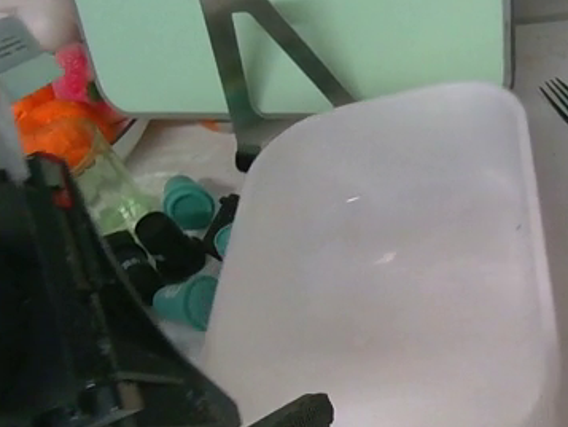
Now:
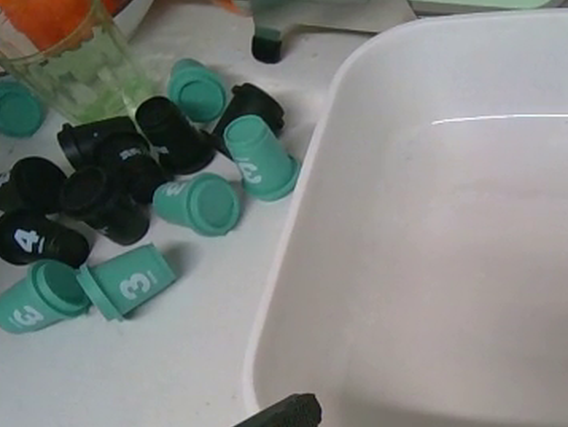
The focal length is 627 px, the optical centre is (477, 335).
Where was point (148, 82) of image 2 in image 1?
[144, 198]
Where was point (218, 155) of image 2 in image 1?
[210, 258]
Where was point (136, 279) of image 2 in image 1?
hidden
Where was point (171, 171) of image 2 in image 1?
[168, 276]
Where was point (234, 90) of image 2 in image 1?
[222, 200]
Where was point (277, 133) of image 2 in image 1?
hidden
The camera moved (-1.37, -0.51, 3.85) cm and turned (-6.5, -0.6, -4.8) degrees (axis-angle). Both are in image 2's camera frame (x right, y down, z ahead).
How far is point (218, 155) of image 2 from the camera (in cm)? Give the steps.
In image 1: (210, 258)
Lens distortion: small
With the camera's turn undone = (210, 258) rotated by (6.5, 0.6, 4.8) degrees = (222, 163)
Shift in y = 163 − 155 = 8 px, too small to triangulate
Estimated depth ≈ 40.6 cm
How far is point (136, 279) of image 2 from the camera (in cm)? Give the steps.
In image 1: hidden, so can't triangulate
Estimated depth ≈ 34.1 cm
